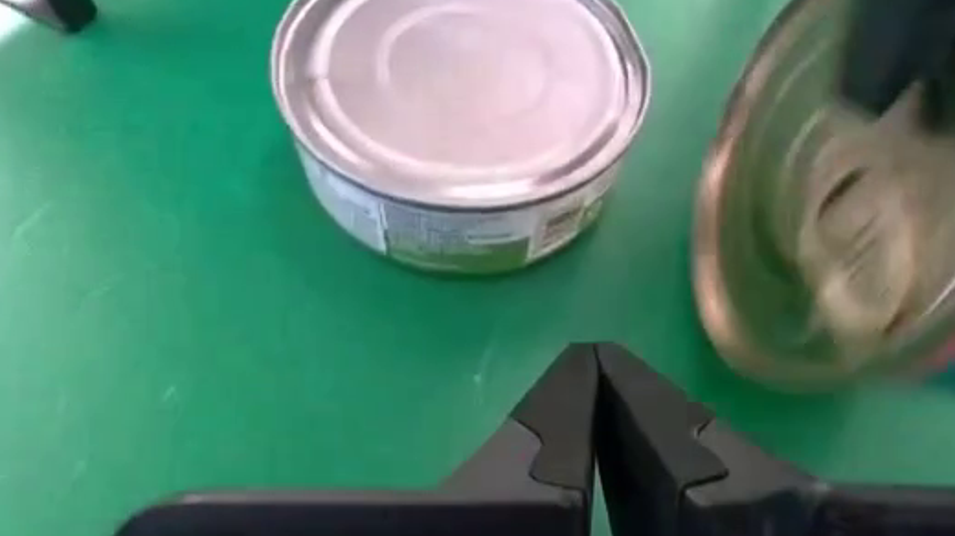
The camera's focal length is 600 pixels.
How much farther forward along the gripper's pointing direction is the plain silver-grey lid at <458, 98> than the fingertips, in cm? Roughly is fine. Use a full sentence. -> The approach-axis offset between the TCP and the plain silver-grey lid at <458, 98> is 4 cm.
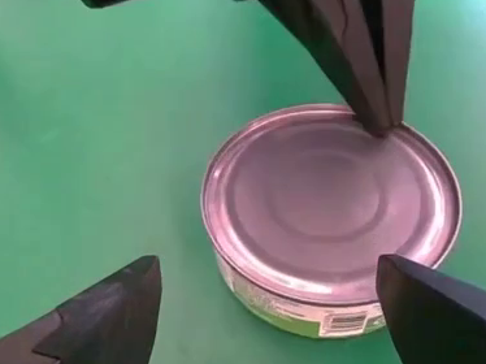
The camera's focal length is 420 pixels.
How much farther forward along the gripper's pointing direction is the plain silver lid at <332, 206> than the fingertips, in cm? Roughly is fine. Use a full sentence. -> The approach-axis offset between the TCP and the plain silver lid at <332, 206> is 3 cm.
